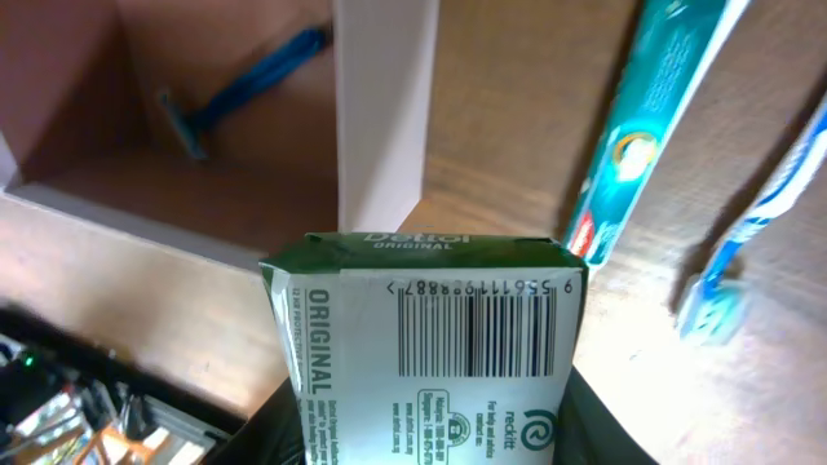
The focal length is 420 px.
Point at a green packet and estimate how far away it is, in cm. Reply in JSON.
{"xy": [427, 342], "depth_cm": 6.9}
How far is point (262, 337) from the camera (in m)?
0.356
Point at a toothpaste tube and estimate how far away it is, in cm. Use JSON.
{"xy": [653, 123], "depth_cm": 16.3}
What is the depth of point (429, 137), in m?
0.215
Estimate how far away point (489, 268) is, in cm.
6.8
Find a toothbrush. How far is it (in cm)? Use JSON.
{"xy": [748, 233], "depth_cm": 17.7}
